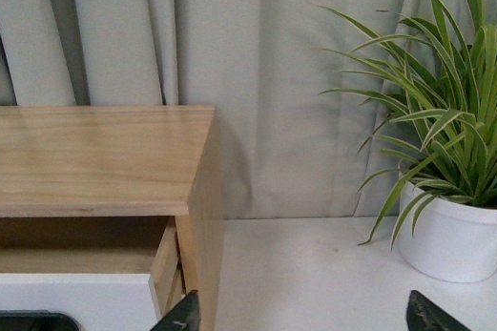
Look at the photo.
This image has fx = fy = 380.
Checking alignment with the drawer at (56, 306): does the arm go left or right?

Left

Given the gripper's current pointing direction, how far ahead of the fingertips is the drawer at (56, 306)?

4.1 inches

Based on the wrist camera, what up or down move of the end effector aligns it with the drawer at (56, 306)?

Down by 4.0 inches

